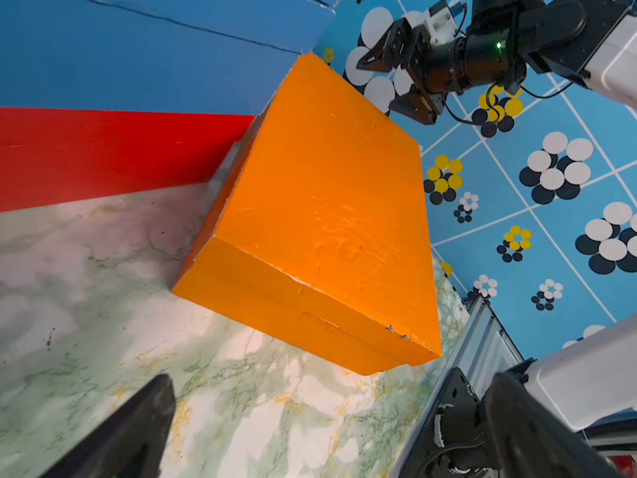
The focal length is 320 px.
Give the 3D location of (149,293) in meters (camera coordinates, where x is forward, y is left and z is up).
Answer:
(0.304, 0.156, -0.046)

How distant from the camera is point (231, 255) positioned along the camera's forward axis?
0.252 m

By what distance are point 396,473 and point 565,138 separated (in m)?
0.539

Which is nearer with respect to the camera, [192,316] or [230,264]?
[230,264]

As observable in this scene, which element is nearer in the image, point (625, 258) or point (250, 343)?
point (250, 343)

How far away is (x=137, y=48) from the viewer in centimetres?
18.9

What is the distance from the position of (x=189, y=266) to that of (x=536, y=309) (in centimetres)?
63.7

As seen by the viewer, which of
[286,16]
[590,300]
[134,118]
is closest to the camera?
[286,16]

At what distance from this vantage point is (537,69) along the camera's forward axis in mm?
325

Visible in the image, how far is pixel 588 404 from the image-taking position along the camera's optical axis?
305 mm

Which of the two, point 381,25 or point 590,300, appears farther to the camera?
point 381,25

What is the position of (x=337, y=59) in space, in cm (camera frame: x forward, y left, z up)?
(73.5, -4.6, 40.3)

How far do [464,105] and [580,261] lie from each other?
33.3 cm

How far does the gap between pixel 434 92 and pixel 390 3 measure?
13.71 inches

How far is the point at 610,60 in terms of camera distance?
0.264 m

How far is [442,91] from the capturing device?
411mm

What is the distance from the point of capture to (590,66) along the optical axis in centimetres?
27.4

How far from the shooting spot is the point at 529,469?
0.080 m

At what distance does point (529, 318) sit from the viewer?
0.634 m

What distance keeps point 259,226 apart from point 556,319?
24.36 inches

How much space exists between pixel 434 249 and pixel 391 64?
0.423 meters

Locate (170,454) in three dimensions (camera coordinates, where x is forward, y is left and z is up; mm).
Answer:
(266, 114, -155)

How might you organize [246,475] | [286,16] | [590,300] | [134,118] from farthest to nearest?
[590,300]
[246,475]
[134,118]
[286,16]
